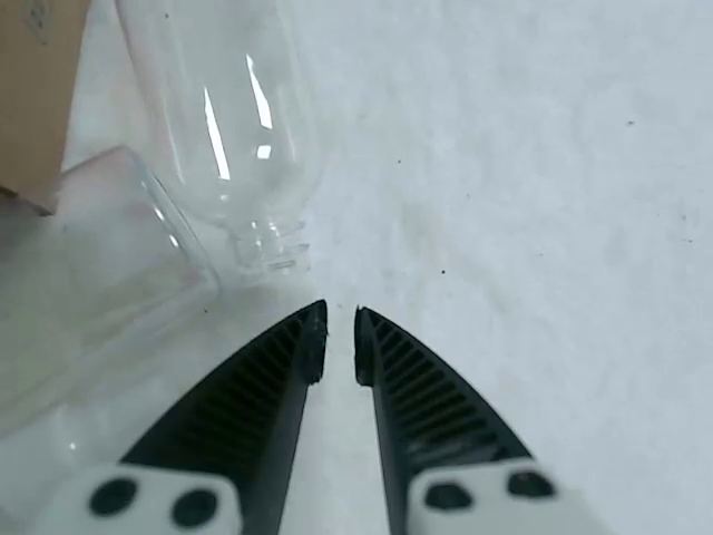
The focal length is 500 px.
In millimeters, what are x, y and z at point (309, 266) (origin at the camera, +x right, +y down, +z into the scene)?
(-18, 0, 155)

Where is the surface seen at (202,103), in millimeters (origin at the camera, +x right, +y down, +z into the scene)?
(-51, -51, 155)

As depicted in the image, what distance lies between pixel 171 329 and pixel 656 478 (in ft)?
0.530

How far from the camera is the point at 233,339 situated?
0.149m

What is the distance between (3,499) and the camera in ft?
0.432

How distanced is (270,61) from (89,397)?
11.4 centimetres

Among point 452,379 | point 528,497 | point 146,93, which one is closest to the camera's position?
point 528,497

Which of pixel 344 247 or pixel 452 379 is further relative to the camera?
pixel 344 247

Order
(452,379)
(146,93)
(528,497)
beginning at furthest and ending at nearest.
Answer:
(146,93), (452,379), (528,497)

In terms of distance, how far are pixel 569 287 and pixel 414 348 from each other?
0.259 ft

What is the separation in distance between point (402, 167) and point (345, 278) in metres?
0.041

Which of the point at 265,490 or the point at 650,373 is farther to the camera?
the point at 650,373

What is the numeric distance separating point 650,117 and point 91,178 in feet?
0.621

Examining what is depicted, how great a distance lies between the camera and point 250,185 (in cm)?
15.4

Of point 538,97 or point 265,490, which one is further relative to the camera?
point 538,97

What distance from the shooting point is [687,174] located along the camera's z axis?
0.603ft

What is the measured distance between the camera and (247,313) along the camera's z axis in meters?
0.150

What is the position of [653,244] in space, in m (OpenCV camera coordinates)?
(0.100, -0.008, 0.177)

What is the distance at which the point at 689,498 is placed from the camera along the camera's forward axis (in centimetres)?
16.6

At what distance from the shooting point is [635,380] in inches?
6.64

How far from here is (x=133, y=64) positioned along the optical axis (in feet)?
0.505

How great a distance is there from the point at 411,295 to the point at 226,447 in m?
0.085

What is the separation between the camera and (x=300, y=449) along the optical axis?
0.146 m
